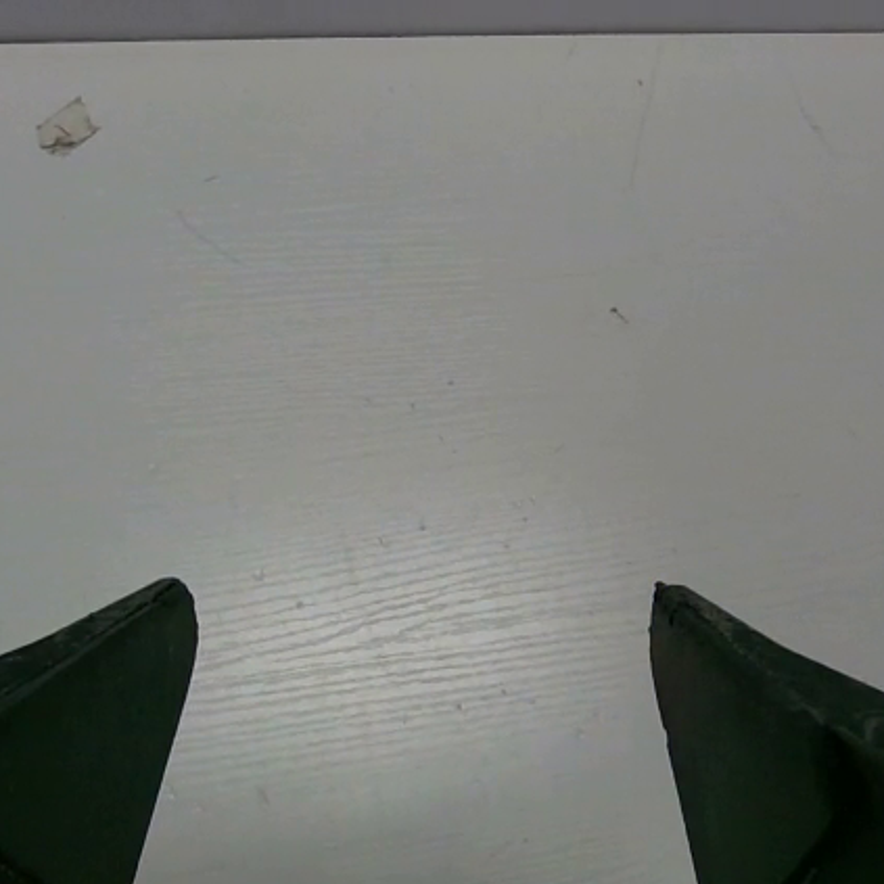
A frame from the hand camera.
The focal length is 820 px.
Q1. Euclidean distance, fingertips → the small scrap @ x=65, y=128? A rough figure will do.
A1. 34 cm.

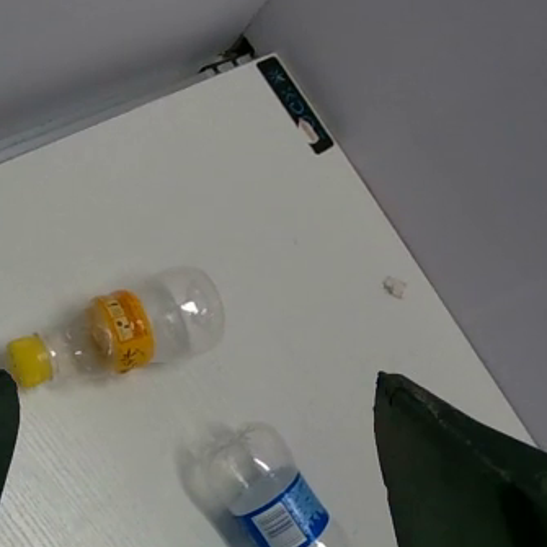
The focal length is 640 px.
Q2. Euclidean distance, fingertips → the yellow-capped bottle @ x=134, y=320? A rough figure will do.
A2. 28 cm.

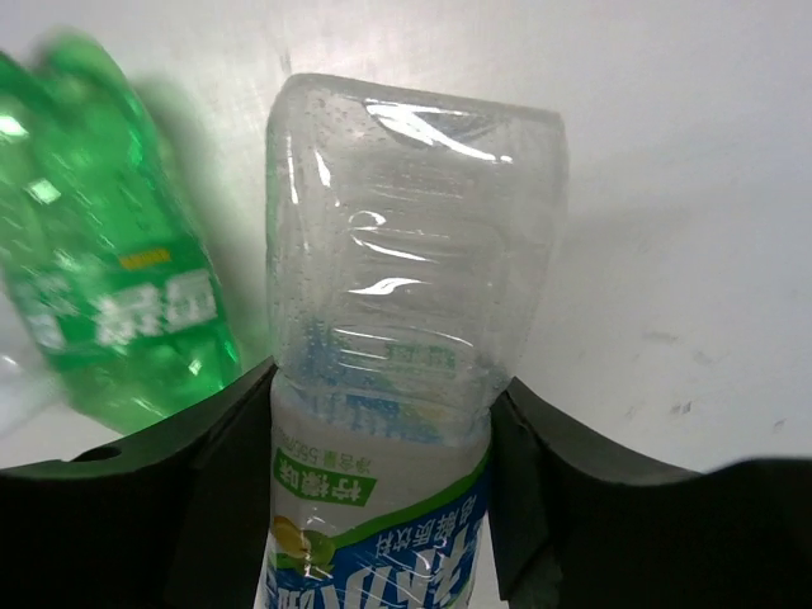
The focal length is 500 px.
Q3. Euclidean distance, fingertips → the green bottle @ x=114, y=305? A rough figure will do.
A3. 8 cm.

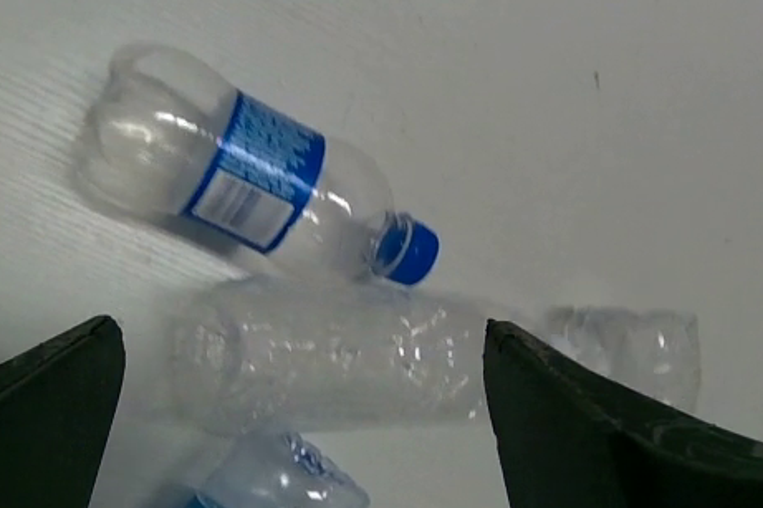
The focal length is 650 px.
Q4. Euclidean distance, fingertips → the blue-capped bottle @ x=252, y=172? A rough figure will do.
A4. 11 cm.

